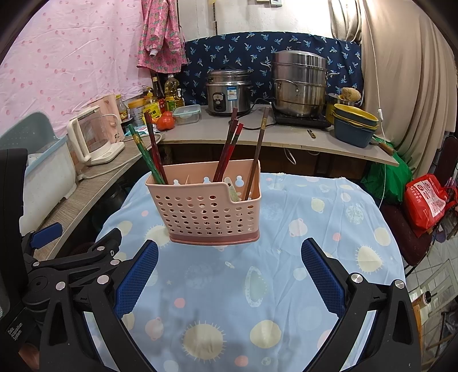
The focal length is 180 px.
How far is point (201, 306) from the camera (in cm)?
24.2
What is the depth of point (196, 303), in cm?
24.6
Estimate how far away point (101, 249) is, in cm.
10.2
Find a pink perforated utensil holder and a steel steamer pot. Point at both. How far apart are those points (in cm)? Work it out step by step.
Pink perforated utensil holder: at (209, 212), depth ≈ 28.6 cm
Steel steamer pot: at (299, 83), depth ≈ 62.3 cm
Difference in the image plane ≈ 60.6 cm
Depth difference = 62.3 - 28.6 = 33.7 cm
Distance = √(difference in the image plane² + depth difference²) = √(60.6² + 33.7²) = 69.3 cm
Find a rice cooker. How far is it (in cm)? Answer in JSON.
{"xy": [227, 91], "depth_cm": 80.4}
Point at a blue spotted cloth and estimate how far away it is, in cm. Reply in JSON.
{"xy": [286, 257], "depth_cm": 29.9}
